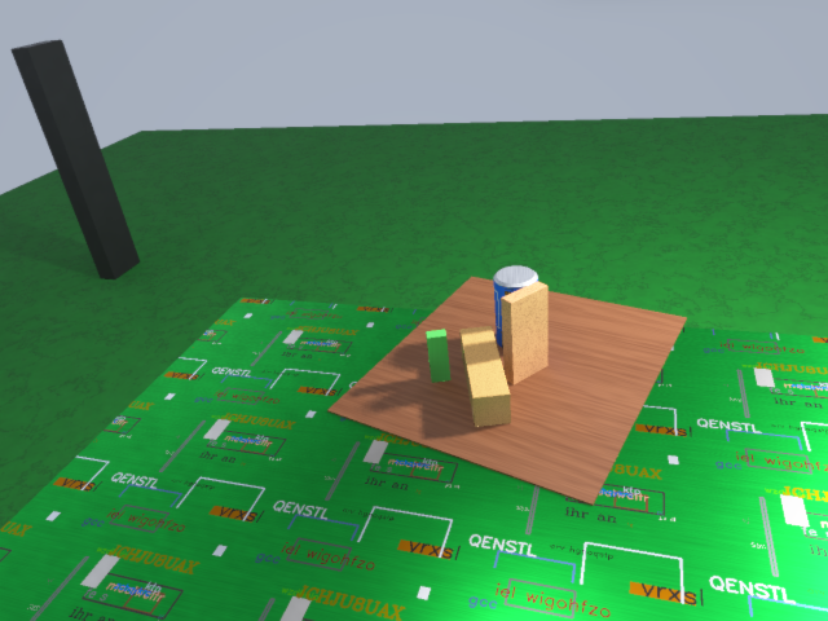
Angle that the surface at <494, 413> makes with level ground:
90°
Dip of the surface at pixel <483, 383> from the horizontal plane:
0°
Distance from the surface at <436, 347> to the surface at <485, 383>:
10.2 cm
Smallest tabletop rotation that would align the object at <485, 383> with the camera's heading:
1°
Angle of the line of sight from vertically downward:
60°
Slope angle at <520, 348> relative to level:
90°
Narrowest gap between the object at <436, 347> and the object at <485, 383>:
2.3 cm
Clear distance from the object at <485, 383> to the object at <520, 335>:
0.7 cm
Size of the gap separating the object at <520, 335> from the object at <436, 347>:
7.9 cm
